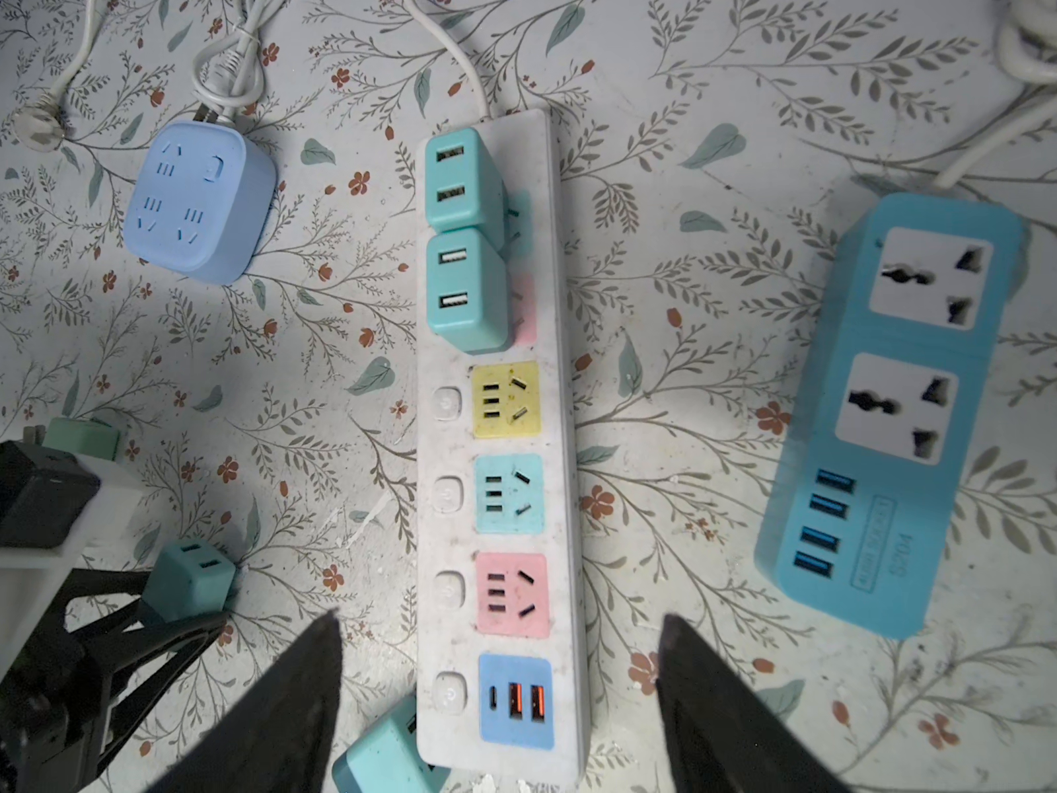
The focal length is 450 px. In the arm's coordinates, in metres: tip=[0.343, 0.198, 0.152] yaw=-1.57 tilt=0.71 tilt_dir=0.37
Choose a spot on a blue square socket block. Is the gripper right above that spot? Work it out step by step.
Blue square socket block: at (208, 177)
Going straight down, the gripper lands at: (569, 554)
Gap right in the image ≈ -0.234 m
Gap up in the image ≈ 0.217 m
Image right, in the arm's axes = (cos(yaw), sin(yaw)) = (cos(-1.57), sin(-1.57)) = (0.001, -1.000)
Image up, in the arm's axes = (-sin(yaw), cos(yaw)) = (1.000, 0.001)
Move = gap right × image right + gap up × image up = -0.234 × (0.001, -1.000) + 0.217 × (1.000, 0.001) = (0.217, 0.234) m
Target = tip + move = (0.343, 0.198) + (0.217, 0.234) = (0.560, 0.432) m
Length of the move = √(0.217² + 0.234²) = 0.319 m
Lined up (within 0.02 m)? 0.319 ≥ 0.02, so no
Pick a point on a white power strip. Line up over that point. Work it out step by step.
White power strip: at (459, 560)
Going straight down, the gripper lands at: (569, 554)
Gap right in the image ≈ -0.053 m
Gap up in the image ≈ -0.005 m
Image right, in the arm's axes = (cos(yaw), sin(yaw)) = (cos(-1.57), sin(-1.57)) = (0.001, -1.000)
Image up, in the arm's axes = (-sin(yaw), cos(yaw)) = (1.000, 0.001)
Move = gap right × image right + gap up × image up = -0.053 × (0.001, -1.000) + (-0.005) × (1.000, 0.001) = (-0.005, 0.053) m
Target = tip + move = (0.343, 0.198) + (-0.005, 0.053) = (0.338, 0.251) m
Length of the move = √((-0.005)² + 0.053²) = 0.053 m
Lined up before the move (within 0.02 m)? 0.053 ≥ 0.02, so no
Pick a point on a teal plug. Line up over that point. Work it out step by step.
Teal plug: at (380, 764)
Going straight down, the gripper lands at: (569, 554)
Gap right in the image ≈ -0.096 m
Gap up in the image ≈ -0.097 m
Image right, in the arm's axes = (cos(yaw), sin(yaw)) = (cos(-1.57), sin(-1.57)) = (0.001, -1.000)
Image up, in the arm's axes = (-sin(yaw), cos(yaw)) = (1.000, 0.001)
Move = gap right × image right + gap up × image up = -0.096 × (0.001, -1.000) + (-0.097) × (1.000, 0.001) = (-0.097, 0.096) m
Target = tip + move = (0.343, 0.198) + (-0.097, 0.096) = (0.246, 0.294) m
Length of the move = √((-0.097)² + 0.096²) = 0.136 m
Lined up before the move (within 0.02 m)? 0.136 ≥ 0.02, so no
